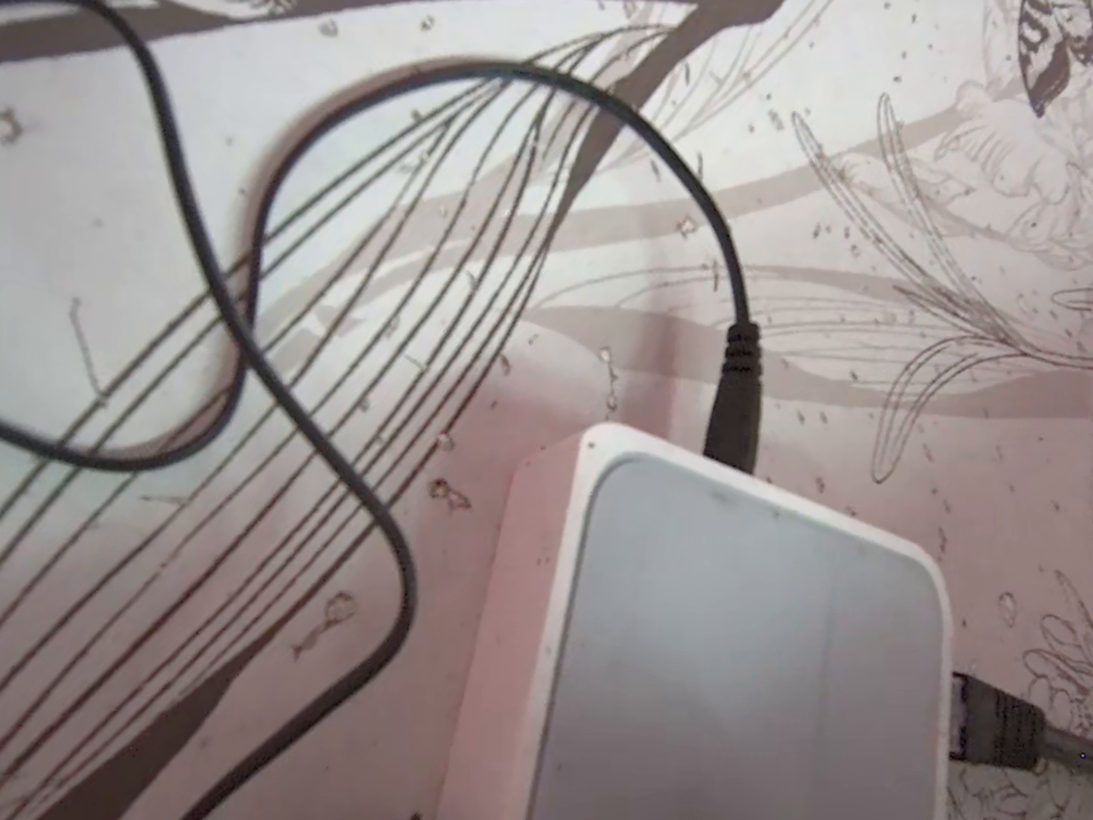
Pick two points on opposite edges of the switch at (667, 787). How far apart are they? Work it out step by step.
Actual size ~ 7.1 cm
Opposite edges: (444, 777), (942, 801)
Size in pixels = sqrt((942 - 444)**2 + (801 - 777)**2) = 499 px
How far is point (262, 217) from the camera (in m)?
0.105
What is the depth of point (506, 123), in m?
0.127
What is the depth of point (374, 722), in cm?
10.0
